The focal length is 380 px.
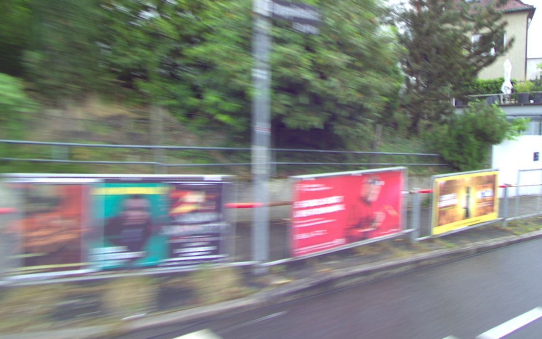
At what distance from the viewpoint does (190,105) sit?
7196mm

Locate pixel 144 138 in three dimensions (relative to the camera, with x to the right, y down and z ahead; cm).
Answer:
(-190, -46, 585)

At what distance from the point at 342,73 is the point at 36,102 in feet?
18.1

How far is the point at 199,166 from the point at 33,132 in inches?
103

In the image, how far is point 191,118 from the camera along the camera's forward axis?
7.43 m

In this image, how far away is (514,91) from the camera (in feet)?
51.7

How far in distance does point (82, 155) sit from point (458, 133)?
302 inches

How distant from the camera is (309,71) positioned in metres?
5.37

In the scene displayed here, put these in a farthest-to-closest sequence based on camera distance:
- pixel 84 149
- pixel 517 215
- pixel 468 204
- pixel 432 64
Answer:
pixel 432 64, pixel 517 215, pixel 468 204, pixel 84 149

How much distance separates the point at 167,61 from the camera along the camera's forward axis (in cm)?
782

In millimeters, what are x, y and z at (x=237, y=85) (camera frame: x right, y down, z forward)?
(-486, -1197, 5589)

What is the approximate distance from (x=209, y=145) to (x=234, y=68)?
127 centimetres

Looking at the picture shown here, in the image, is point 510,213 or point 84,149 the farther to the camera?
point 510,213

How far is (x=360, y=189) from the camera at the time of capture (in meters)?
4.70

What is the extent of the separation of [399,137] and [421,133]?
81cm

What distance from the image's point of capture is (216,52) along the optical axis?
549 cm

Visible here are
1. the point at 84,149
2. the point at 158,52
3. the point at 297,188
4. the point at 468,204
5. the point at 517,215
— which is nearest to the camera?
the point at 297,188

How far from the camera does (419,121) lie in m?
10.1

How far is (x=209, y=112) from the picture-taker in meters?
6.72

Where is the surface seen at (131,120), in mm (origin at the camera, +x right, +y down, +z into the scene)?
(-2258, -783, 6330)

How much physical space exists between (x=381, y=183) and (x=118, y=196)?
3.15 m

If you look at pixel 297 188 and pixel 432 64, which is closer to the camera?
pixel 297 188

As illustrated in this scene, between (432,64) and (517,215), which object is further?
(432,64)
